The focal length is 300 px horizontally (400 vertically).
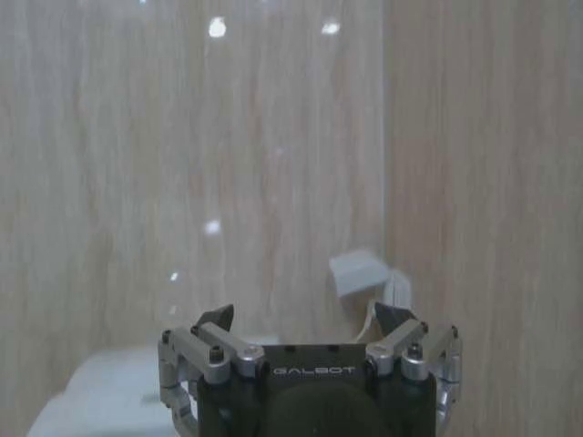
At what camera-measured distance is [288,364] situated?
13.4cm

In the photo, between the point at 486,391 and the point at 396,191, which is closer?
the point at 486,391

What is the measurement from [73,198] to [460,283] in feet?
2.635

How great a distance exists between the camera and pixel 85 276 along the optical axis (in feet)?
2.293

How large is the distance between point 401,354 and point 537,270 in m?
0.253

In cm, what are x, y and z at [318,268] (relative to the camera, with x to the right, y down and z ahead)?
(6.4, 8.0, 72.2)

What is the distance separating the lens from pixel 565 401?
0.895 feet

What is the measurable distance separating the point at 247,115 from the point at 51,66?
1.433 ft

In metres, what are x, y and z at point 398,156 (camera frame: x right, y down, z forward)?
(0.224, -0.108, 0.619)

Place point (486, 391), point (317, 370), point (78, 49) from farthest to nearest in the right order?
point (78, 49) > point (486, 391) > point (317, 370)

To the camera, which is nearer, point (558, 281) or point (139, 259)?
point (558, 281)

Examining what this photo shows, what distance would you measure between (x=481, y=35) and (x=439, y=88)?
94mm

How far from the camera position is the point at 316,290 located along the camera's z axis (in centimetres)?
72.7

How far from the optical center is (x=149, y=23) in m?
0.646

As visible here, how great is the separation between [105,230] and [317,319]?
532 mm

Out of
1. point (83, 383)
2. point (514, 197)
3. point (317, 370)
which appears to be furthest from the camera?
point (83, 383)

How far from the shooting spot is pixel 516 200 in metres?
0.320

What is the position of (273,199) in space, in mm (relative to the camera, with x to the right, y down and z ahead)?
(-44, -44, 701)

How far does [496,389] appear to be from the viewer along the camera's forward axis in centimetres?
36.2

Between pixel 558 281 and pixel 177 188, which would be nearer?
pixel 558 281

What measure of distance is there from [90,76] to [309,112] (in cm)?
49.3

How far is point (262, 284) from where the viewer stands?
2.364ft

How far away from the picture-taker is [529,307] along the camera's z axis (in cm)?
30.7
